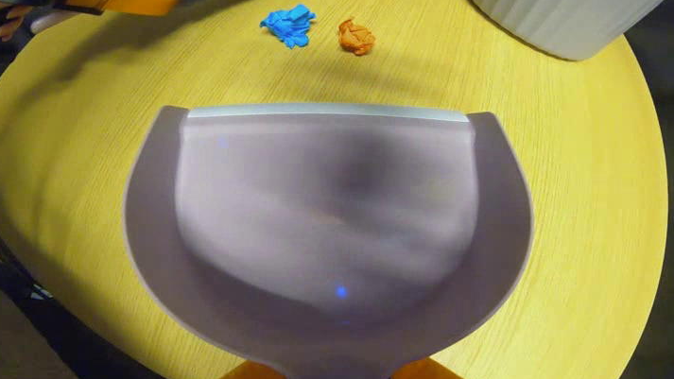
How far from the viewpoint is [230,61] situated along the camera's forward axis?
0.230 meters

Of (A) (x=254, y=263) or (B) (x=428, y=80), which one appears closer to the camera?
(A) (x=254, y=263)

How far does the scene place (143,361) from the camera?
0.163m

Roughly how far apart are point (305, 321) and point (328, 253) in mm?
45

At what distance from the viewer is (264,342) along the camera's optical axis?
0.397ft

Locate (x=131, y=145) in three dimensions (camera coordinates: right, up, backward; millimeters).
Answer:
(-173, 46, -211)

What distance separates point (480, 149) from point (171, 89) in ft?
0.821

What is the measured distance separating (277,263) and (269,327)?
4.1 cm

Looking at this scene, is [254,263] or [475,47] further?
[475,47]

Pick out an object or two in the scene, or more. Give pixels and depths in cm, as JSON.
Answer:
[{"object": "dustpan", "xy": [327, 210], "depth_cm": 17.2}]

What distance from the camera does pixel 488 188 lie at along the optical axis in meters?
0.164

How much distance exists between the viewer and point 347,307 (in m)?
0.155

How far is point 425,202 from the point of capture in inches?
6.77

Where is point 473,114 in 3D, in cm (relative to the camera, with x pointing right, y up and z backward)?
(8.9, 5.7, -18.0)

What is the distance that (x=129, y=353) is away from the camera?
0.539ft

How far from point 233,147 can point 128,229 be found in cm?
8.4

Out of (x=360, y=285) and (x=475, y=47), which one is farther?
(x=475, y=47)

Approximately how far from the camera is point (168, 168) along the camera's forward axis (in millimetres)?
165
